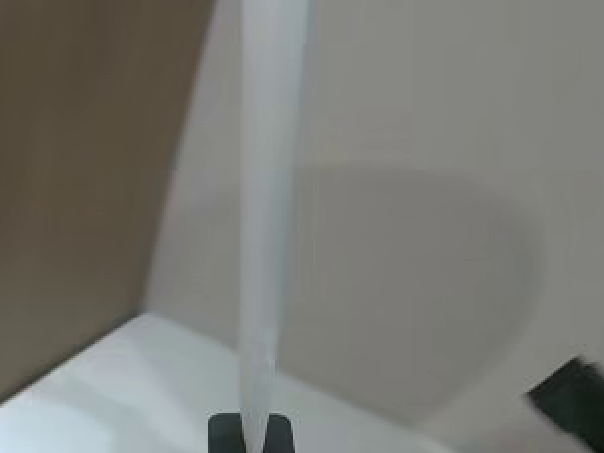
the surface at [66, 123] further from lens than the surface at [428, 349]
No.
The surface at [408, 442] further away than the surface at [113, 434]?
Yes.
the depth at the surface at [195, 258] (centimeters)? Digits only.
78.1
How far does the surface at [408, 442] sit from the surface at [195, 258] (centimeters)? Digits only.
27.3
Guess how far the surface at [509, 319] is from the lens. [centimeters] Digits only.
68.9
